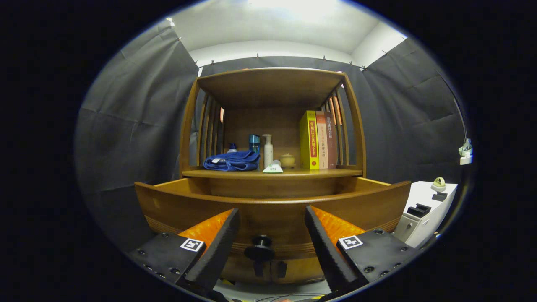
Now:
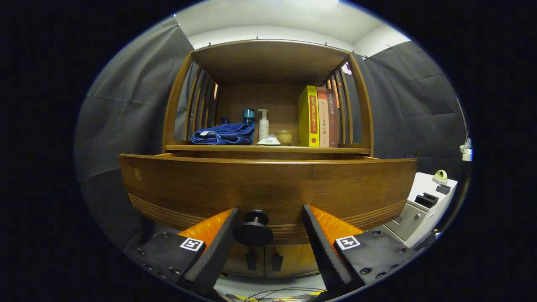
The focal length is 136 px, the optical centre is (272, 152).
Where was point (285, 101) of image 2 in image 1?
[287, 125]
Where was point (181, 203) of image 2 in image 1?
hidden
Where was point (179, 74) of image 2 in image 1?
[189, 101]
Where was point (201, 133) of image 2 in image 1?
[213, 160]
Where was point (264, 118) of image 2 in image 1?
[268, 143]
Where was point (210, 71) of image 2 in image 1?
[216, 96]
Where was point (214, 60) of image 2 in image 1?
[219, 87]
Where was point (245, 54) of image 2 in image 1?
[248, 82]
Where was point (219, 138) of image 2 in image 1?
[229, 165]
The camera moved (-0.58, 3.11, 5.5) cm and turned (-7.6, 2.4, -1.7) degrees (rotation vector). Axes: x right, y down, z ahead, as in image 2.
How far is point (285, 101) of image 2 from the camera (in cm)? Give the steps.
Match in image 1: (287, 125)
Lens distortion: too large to triangulate
Depth: about 60.4 cm
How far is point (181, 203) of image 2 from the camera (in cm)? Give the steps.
Match in image 1: hidden, so can't triangulate
Depth: about 14.3 cm
